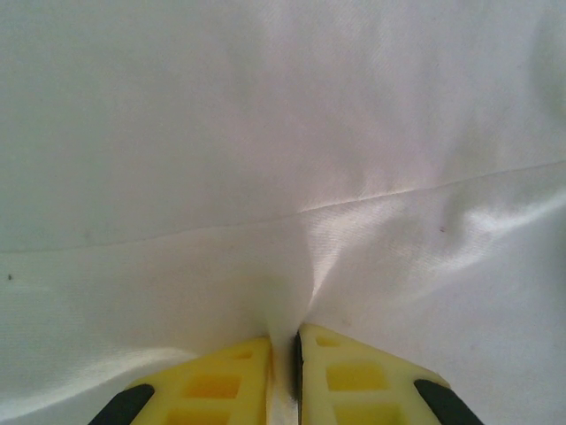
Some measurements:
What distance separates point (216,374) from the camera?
7cm
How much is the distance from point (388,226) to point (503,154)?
3cm
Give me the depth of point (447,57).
8cm
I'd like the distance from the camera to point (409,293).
9cm
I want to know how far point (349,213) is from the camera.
9cm
